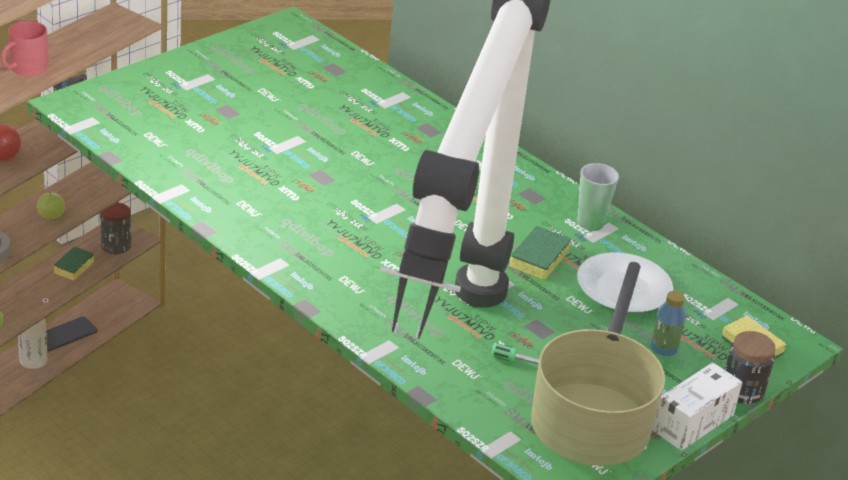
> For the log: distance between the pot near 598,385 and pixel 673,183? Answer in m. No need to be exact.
About 0.9 meters apart.
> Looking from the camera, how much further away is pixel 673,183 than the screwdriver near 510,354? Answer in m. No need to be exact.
Close to 0.7 meters.
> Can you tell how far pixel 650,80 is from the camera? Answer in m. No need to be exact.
Depth: 3.5 meters.
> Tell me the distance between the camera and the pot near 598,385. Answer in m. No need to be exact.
Roughly 2.8 meters.
